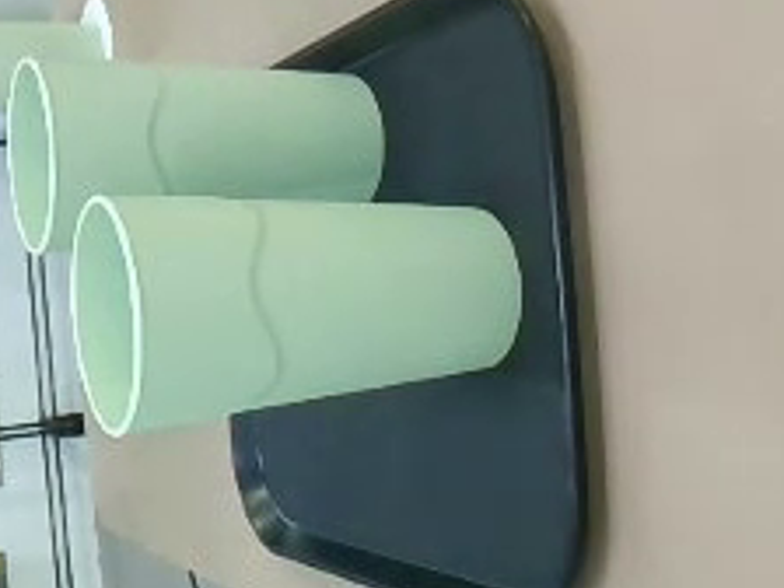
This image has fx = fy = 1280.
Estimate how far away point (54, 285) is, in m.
4.307
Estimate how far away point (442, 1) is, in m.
0.481
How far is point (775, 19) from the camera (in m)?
0.333
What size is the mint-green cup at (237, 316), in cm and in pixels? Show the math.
Actual span ≈ 17.2 cm
Edge pixels: (75, 316), (519, 316)
Span in pixels = 519 - 75 = 444 px
